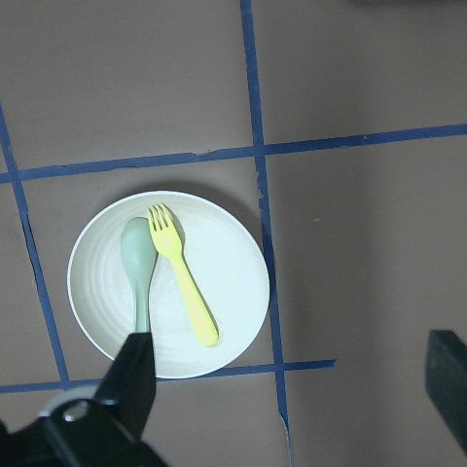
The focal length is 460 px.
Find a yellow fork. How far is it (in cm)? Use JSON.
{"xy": [182, 282], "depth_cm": 46.0}
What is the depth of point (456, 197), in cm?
44.4
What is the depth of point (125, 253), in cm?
44.7
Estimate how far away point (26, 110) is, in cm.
42.6
